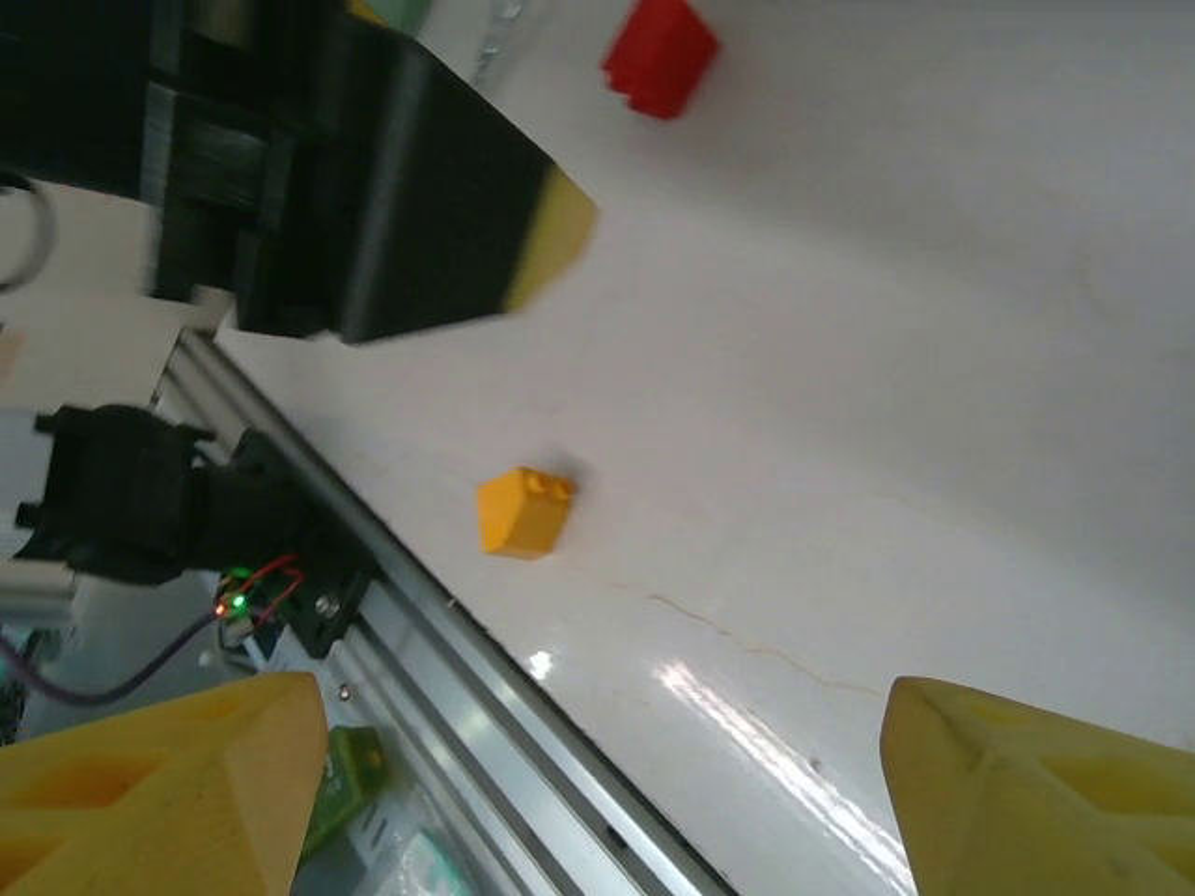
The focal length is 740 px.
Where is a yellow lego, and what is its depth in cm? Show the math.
Location: (523, 510)
Opposite edges: (476, 506), (567, 519)
Size in pixels = √((567 − 476)² + (519 − 506)²) = 92 px
Physical size ≈ 4.1 cm
Depth = focal length × physical size / size in pixels = 740 × 4.1 / 92 = 33.0 cm
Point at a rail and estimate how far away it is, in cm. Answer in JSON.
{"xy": [430, 644], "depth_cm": 37.9}
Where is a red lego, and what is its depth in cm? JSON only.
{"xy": [660, 53], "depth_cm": 32.4}
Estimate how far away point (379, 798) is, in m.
0.369
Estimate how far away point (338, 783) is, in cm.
35.6
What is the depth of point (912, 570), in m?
0.238
